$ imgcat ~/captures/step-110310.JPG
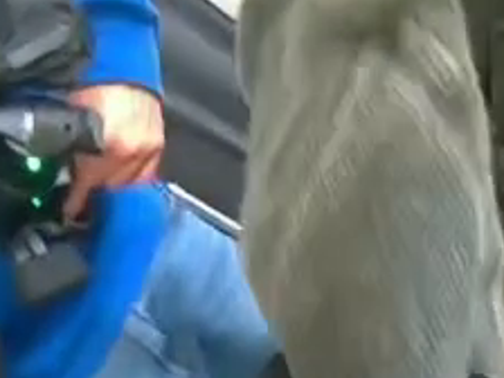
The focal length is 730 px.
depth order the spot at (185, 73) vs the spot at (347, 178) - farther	the spot at (185, 73)
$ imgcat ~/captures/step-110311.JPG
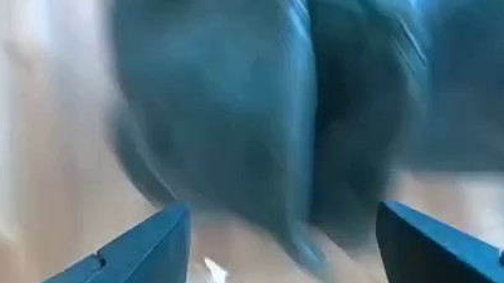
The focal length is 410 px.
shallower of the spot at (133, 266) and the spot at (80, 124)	the spot at (133, 266)
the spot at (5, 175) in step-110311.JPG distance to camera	297 mm
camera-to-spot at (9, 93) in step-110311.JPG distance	307 mm
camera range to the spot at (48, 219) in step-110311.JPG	294 mm
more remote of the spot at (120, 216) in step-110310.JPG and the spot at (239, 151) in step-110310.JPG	the spot at (239, 151) in step-110310.JPG
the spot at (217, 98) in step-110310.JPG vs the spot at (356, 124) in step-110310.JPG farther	the spot at (217, 98) in step-110310.JPG
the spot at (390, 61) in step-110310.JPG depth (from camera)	79 mm
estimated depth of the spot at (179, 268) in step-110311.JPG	90 mm
